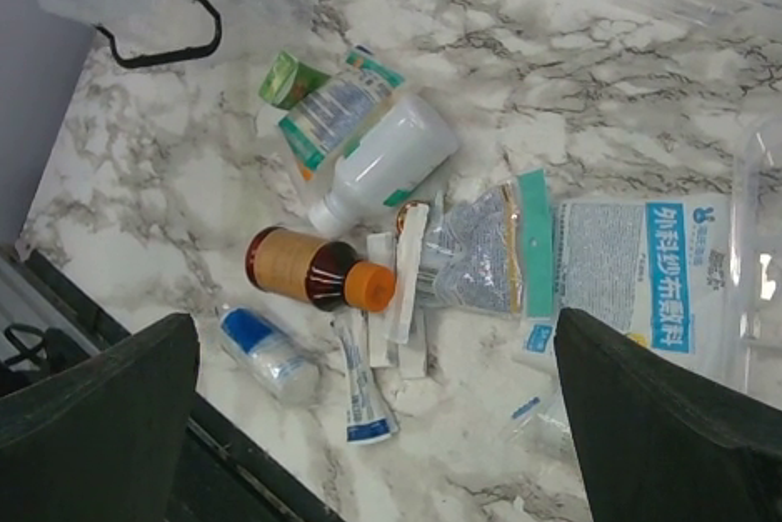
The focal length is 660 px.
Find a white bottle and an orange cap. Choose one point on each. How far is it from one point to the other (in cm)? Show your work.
White bottle: pixel (406, 145), depth ≈ 37.5 cm
Orange cap: pixel (372, 282), depth ≈ 38.4 cm
Offset across the image ≈ 8.1 cm
Depth offset = 38.4 - 37.5 = 0.9 cm
Straight-line distance = √(offset across the image² + depth offset²) = √(8.1² + 0.9²) = 8.1 cm
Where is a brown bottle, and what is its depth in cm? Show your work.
Pixel: (305, 267)
Edges: (312, 303), (327, 241)
Apparent size = √((327 - 312)² + (303 - 241)²) = 64 px
True size ≈ 3.9 cm
Distance = focal length · true size / apparent size = 660 · 3.9 / 64 = 40.2 cm
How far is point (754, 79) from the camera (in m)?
0.315
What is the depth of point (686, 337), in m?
0.289
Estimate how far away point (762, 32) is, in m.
0.317
